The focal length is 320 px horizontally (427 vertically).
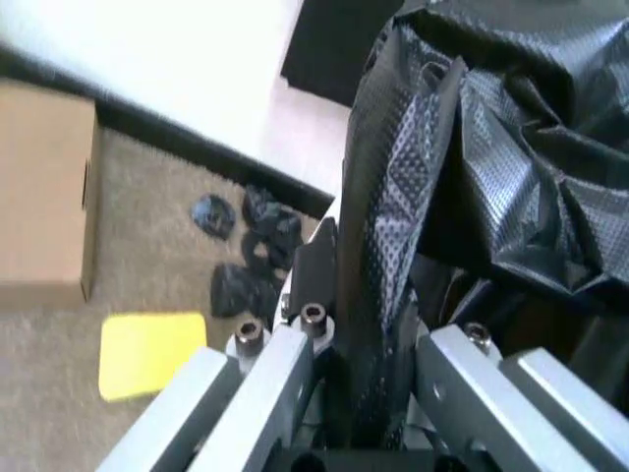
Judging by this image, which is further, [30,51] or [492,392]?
[30,51]

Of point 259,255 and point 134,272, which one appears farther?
point 259,255

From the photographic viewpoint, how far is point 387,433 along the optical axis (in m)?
0.084

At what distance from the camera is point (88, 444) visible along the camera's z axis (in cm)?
32.6

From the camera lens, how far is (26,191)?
0.332 meters

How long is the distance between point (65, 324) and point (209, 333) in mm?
159

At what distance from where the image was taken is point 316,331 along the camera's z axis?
0.304 feet

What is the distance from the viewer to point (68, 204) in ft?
1.145

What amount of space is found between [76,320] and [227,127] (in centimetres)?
26.0

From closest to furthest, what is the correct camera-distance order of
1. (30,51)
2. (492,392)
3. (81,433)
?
(492,392)
(81,433)
(30,51)

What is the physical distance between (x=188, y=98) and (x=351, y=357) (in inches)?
16.40

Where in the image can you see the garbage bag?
[511, 147]

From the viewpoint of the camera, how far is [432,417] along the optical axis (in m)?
0.082

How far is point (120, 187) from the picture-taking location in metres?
0.438

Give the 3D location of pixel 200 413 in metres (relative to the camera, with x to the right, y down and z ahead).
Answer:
(-0.025, 0.029, 0.069)

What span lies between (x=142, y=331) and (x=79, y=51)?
266mm

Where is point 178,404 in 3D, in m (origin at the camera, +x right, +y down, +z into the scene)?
(-0.029, 0.027, 0.068)

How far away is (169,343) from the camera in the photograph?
372 millimetres

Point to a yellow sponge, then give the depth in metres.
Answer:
(147,352), 0.360 metres
